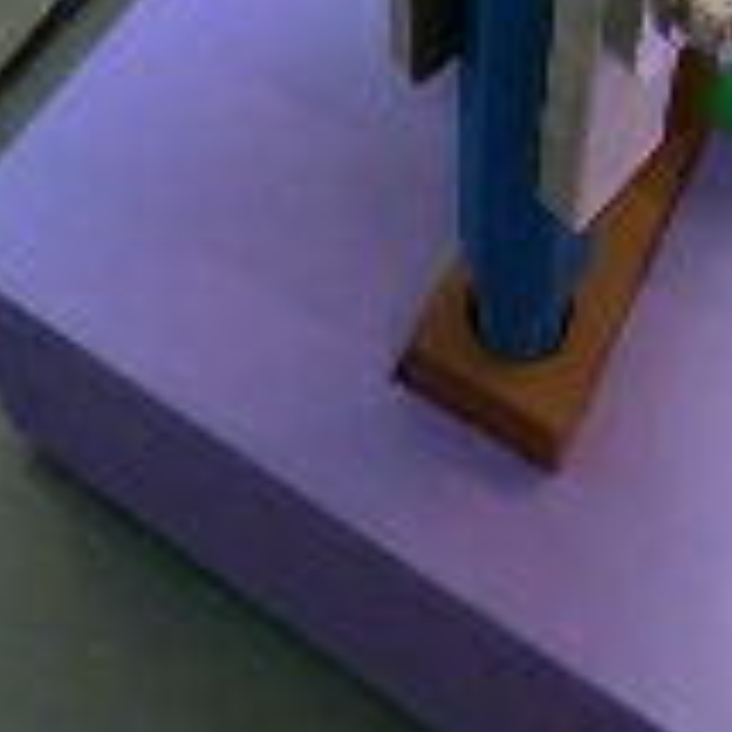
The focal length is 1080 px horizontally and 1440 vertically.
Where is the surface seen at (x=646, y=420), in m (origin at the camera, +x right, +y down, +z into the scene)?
(0.050, 0.007, 0.188)

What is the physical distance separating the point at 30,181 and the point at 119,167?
19mm

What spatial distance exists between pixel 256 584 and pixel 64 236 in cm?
6.7

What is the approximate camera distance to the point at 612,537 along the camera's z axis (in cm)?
17.8

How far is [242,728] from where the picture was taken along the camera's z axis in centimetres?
22.8

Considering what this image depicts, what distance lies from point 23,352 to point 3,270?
0.02 m

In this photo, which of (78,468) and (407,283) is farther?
(78,468)

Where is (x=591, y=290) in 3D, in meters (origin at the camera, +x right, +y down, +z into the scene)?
(0.041, -0.010, 0.190)

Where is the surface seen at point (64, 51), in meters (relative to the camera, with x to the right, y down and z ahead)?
(-0.093, -0.074, 0.339)

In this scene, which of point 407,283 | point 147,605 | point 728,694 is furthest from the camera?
point 147,605

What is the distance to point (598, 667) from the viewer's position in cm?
16.8

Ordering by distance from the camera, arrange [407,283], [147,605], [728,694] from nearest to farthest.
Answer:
[728,694] < [407,283] < [147,605]

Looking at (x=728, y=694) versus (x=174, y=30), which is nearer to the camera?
(x=728, y=694)

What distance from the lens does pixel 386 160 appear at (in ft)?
0.73

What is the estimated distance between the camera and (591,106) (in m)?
0.13

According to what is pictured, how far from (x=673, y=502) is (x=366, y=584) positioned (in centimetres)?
5.6

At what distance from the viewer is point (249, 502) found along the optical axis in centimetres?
20.5

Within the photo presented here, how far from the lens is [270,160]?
0.23 metres

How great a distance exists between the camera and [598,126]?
13.4 cm

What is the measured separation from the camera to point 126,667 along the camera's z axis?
0.24 metres

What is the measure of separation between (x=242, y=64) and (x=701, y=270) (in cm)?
10.7

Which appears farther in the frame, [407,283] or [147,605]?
[147,605]
